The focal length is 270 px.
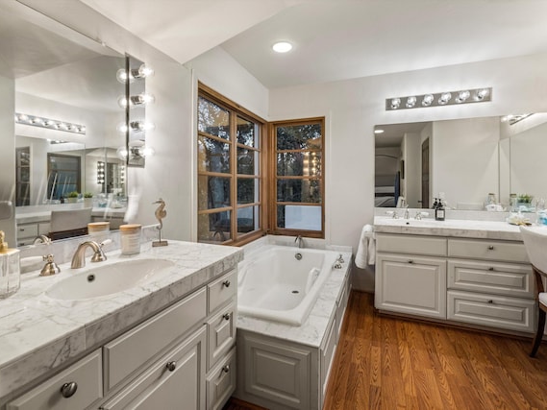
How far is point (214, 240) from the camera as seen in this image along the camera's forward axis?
2571mm

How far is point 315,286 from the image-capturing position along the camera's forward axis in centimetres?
213

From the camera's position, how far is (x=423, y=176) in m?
2.96

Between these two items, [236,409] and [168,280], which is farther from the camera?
[236,409]

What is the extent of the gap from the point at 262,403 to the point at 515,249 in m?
2.26

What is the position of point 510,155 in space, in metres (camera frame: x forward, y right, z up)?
(2.66, 2.30, 0.48)

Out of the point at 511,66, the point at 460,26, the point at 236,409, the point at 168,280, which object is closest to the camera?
the point at 168,280

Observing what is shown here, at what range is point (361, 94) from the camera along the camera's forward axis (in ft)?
10.3

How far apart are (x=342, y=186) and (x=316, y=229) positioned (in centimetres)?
63

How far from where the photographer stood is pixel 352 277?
10.6ft

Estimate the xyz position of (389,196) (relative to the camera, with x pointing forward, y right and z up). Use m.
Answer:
(3.10, 1.31, 0.10)

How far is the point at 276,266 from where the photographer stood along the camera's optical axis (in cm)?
310

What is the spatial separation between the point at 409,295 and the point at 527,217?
1356 millimetres

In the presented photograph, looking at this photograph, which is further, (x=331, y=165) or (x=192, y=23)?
(x=331, y=165)

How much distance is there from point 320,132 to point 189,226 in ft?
6.80

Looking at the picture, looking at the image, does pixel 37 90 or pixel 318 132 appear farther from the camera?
pixel 318 132

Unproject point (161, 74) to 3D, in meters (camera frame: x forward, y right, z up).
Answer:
(1.81, -0.75, 0.87)

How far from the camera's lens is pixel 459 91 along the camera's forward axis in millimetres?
2780

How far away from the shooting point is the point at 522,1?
1.84 m

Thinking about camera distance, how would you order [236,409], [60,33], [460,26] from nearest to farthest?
1. [60,33]
2. [236,409]
3. [460,26]

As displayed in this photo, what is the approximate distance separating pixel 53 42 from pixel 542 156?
3761mm

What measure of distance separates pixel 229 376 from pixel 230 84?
240 centimetres

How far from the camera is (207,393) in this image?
1.31 metres
